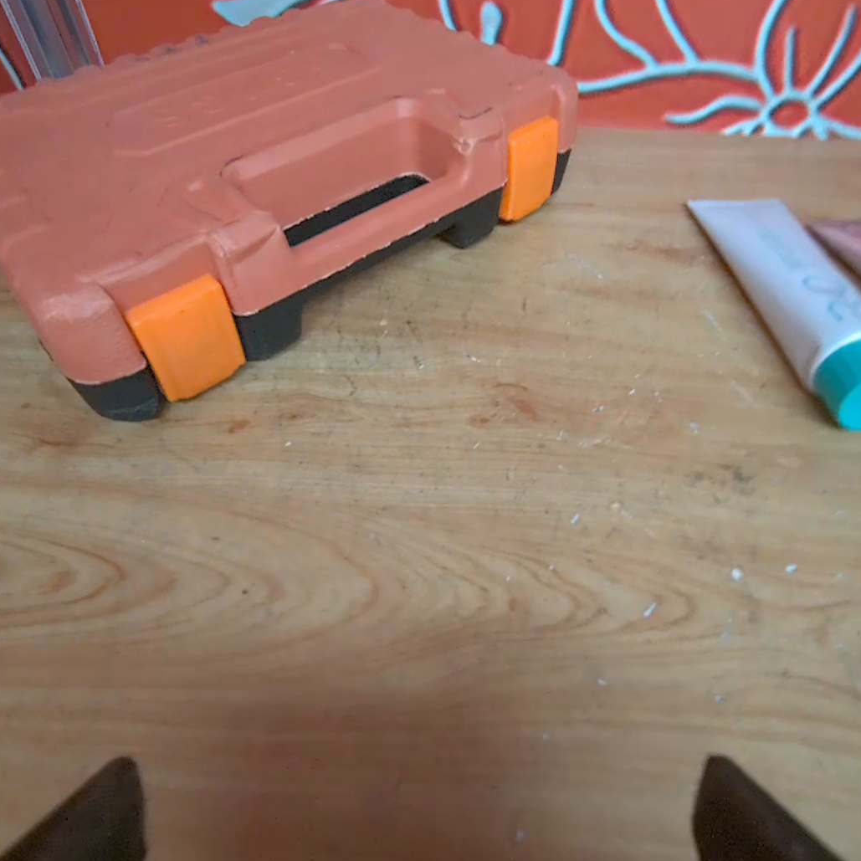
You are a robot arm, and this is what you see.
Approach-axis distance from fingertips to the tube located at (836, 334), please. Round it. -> 6 in
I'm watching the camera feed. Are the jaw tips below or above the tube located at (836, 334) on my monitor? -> below
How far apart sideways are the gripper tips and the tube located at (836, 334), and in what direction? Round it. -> 6 in right
